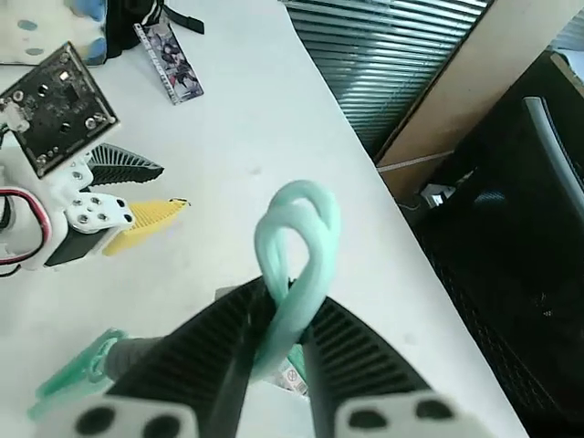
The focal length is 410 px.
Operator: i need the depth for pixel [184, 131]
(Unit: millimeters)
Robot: 504
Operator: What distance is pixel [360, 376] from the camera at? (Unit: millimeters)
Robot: 92
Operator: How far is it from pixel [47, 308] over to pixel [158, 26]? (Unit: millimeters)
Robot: 359
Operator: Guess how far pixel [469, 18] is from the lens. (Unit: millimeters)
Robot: 1023
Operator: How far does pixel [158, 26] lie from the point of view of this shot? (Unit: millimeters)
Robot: 515
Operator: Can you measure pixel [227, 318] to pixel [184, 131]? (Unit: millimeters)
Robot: 433
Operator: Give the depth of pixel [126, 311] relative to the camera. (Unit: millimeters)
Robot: 375
